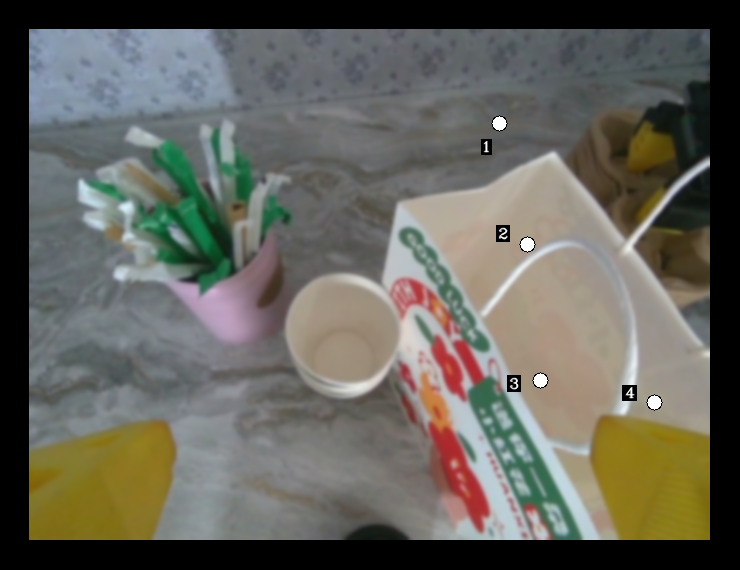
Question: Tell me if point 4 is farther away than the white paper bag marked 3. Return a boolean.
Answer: false

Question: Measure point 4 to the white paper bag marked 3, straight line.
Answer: Best guess: 4.9 inches.

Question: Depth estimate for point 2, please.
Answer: I'd say 12.3 inches.

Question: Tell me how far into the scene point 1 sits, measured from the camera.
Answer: Roughly 24.7 inches from the viewpoint.

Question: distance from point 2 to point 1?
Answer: Around 15.3 inches, point to point.

